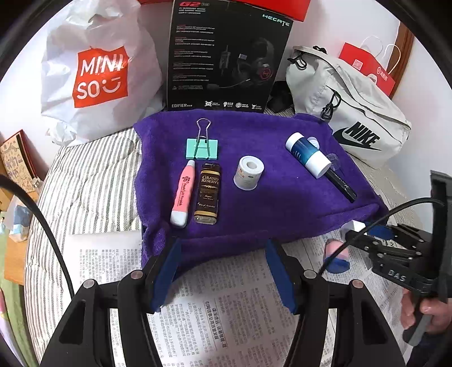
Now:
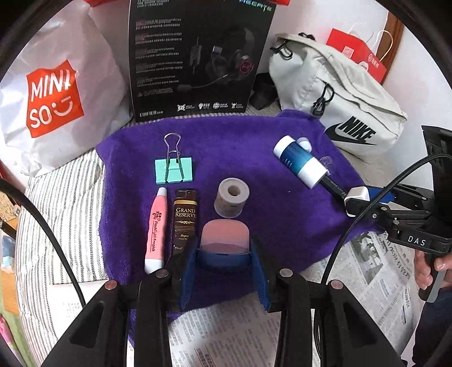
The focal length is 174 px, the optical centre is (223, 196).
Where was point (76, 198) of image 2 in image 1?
[109, 165]
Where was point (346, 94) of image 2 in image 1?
[353, 102]
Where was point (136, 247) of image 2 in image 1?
[165, 201]
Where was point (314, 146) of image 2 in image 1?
[323, 145]
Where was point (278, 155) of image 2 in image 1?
[289, 148]
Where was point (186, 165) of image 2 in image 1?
[213, 146]
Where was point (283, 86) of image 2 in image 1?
[298, 93]
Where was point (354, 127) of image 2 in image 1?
[359, 132]
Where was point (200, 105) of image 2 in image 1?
[225, 103]
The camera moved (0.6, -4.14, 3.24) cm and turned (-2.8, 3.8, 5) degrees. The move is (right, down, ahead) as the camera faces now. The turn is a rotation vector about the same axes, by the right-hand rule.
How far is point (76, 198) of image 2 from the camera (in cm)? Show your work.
In image 1: (109, 165)
Lens distortion: too large to triangulate
Depth by eye ≈ 16.1 cm
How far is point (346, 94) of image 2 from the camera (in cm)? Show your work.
In image 1: (353, 102)
Lens distortion: too large to triangulate
Depth by eye ≈ 22.4 cm
